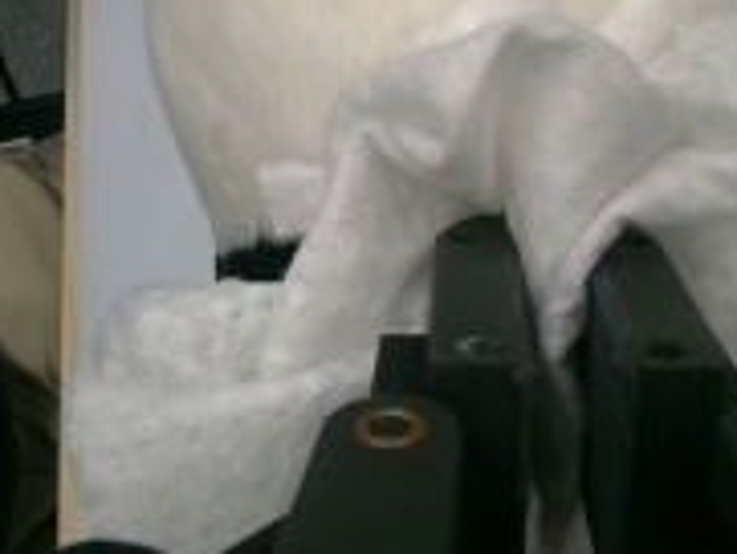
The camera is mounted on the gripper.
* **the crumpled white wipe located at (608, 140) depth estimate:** 9.1 cm
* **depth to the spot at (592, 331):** 8.9 cm
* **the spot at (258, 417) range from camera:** 10.3 cm
